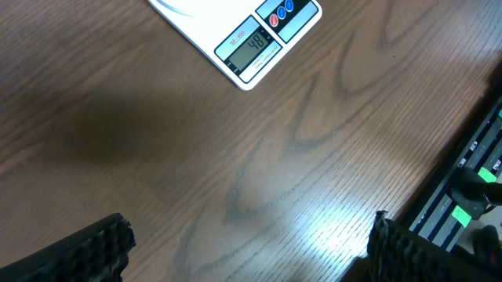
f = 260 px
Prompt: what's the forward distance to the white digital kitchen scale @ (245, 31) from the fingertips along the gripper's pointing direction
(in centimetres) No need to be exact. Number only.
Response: 26

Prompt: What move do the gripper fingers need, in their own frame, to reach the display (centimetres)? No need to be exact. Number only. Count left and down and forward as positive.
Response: (+0, -4, +26)

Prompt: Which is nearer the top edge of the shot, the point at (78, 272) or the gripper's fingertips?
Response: the gripper's fingertips

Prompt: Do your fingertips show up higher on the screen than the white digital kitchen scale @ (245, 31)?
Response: no

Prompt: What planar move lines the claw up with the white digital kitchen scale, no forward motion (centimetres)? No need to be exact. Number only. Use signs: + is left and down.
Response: (+1, -6)

